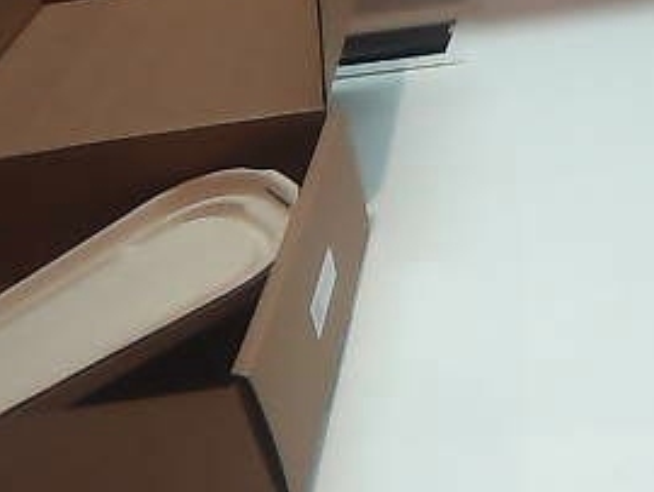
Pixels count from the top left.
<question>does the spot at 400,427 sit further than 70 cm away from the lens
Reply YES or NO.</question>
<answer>NO</answer>
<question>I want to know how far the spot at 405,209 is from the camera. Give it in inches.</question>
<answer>20.0 in</answer>
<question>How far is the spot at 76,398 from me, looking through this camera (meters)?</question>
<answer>0.383 m</answer>
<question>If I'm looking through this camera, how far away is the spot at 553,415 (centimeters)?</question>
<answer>36.1 cm</answer>
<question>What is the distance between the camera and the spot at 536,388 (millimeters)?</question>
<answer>376 mm</answer>
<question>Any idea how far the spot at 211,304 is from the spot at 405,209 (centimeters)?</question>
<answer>14.3 cm</answer>
